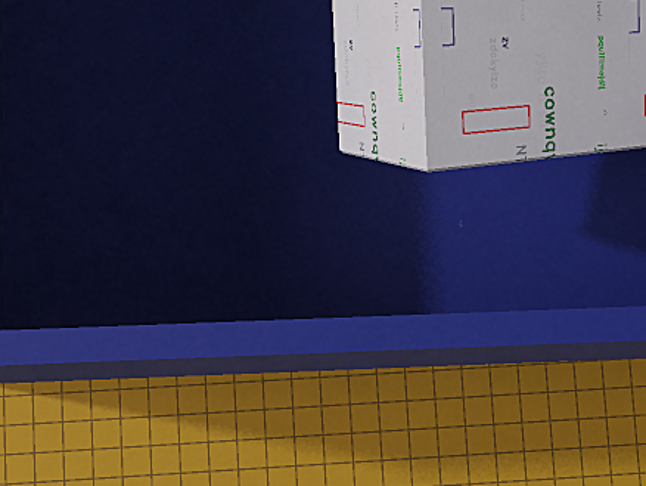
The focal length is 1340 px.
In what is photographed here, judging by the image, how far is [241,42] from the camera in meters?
0.49

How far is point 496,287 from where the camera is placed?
0.48 m

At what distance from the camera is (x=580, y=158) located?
484 mm

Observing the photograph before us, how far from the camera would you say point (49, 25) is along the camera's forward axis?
1.603 ft

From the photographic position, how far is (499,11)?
341mm

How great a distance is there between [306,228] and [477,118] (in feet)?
0.48

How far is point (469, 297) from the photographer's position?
18.82 inches

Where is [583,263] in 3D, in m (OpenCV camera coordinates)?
(0.093, 0.007, 0.480)

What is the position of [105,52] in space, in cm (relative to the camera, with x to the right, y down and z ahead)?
(-7.9, -6.9, 48.8)

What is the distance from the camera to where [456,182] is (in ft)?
1.58

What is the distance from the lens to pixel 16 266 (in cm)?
47.8

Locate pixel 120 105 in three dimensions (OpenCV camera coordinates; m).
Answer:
(-0.073, -0.049, 0.485)

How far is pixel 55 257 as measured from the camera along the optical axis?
479mm
